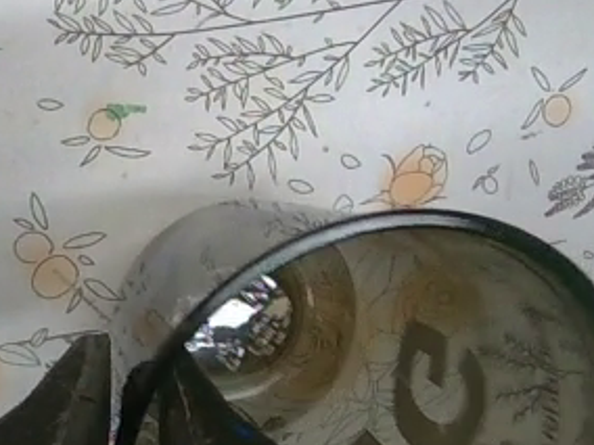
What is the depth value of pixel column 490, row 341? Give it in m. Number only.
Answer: 0.158
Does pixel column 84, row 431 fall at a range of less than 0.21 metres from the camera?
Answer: Yes.
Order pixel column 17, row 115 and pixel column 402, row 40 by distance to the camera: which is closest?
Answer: pixel column 17, row 115
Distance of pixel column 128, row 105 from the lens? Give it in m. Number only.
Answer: 0.205
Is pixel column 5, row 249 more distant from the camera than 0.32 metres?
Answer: No.
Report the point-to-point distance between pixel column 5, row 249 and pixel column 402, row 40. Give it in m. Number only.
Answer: 0.119
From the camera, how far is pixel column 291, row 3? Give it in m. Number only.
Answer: 0.215
